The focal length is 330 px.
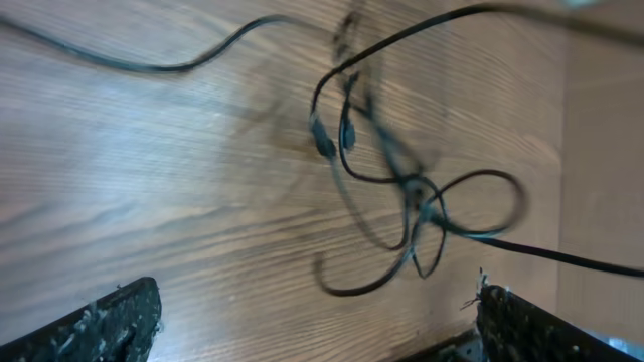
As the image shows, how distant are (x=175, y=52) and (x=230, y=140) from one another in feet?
0.266

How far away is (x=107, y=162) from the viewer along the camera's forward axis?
9.13 inches

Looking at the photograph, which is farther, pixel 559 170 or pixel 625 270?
pixel 559 170

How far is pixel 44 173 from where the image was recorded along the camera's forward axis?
0.692 ft

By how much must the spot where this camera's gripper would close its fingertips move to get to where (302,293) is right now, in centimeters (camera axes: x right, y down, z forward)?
(-2.0, 8.2, 24.5)

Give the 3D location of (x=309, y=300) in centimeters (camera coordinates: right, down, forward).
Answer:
(-1.4, 12.6, 34.6)

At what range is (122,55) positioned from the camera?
9.30 inches

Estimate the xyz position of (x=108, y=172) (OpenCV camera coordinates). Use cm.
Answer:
(-15.4, -0.7, 23.2)

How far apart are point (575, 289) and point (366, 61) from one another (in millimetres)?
808

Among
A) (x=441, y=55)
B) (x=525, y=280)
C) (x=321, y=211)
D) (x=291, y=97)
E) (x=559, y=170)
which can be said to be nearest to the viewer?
(x=291, y=97)

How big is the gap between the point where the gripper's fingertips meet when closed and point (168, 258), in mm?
206

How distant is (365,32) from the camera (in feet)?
1.273

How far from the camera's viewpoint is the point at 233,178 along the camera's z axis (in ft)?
0.954

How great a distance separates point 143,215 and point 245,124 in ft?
0.372

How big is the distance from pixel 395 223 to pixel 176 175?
27.9cm

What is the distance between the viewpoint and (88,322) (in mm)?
67

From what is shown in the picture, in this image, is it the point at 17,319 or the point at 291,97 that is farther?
the point at 291,97

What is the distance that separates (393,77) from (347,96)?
3.43 inches

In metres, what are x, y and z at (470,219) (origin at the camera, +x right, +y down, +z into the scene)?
(0.248, 0.064, 0.549)

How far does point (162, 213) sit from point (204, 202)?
3.4 cm

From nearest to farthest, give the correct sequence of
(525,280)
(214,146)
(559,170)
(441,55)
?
1. (214,146)
2. (441,55)
3. (525,280)
4. (559,170)

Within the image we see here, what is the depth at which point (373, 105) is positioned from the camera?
1.310ft

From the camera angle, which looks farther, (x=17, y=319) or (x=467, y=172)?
(x=467, y=172)

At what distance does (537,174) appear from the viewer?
732 mm

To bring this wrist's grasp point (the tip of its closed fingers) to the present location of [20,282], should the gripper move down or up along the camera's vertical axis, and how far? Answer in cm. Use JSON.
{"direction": "down", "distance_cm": 3.0}

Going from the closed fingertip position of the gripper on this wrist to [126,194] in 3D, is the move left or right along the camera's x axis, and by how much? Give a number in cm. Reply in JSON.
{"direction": "left", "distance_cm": 14.4}

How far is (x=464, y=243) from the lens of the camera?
1.768ft
